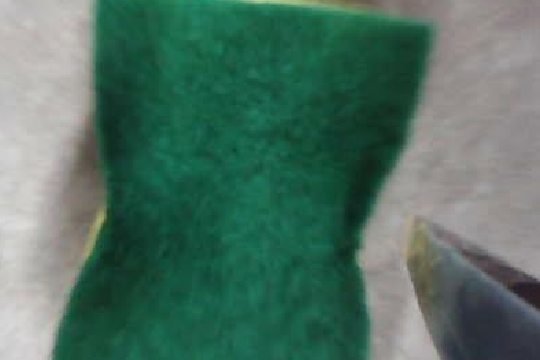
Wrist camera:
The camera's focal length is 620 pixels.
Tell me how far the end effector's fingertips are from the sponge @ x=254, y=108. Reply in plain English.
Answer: My estimate: 32 mm.
